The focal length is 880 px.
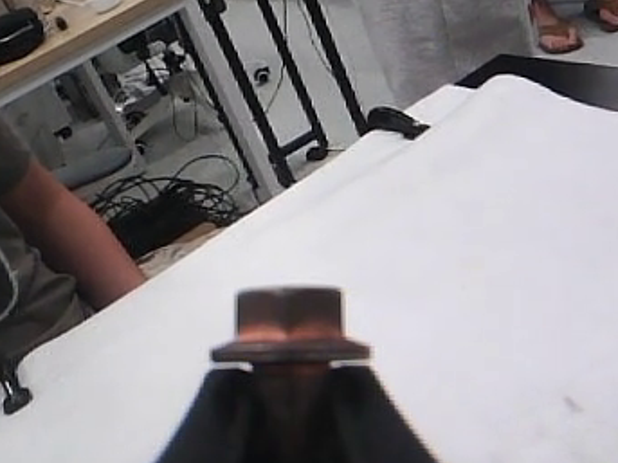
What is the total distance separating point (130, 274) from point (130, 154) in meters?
0.22

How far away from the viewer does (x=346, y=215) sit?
702 mm

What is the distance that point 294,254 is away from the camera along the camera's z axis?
682mm

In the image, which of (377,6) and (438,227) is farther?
(377,6)

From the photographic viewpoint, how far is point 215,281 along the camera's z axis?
69.0cm

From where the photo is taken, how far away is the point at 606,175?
62.1 cm

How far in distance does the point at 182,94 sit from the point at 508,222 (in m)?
2.58

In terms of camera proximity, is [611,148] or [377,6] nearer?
[611,148]

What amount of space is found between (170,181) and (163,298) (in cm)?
171.9

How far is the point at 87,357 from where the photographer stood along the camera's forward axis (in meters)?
0.66

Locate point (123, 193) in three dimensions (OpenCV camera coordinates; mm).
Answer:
(-526, -107, 2491)

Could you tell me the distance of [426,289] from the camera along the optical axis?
58.4 centimetres

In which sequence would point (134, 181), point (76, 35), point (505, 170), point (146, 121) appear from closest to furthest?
point (505, 170) → point (76, 35) → point (134, 181) → point (146, 121)

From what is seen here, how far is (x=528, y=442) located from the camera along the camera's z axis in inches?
17.66

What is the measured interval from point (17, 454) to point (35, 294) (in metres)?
0.41

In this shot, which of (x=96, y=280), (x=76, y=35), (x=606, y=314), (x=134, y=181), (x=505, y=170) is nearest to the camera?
(x=606, y=314)

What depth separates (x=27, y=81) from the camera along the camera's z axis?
1595 mm

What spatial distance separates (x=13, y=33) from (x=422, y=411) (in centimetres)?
138.5

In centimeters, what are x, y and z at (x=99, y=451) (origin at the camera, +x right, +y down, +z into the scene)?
(-13.2, 13.9, 56.6)

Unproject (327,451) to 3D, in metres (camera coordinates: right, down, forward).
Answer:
(0.002, 0.026, 0.108)

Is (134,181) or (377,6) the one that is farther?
(134,181)

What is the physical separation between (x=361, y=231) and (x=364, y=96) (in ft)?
6.39

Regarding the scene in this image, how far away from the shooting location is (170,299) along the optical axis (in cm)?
69.2
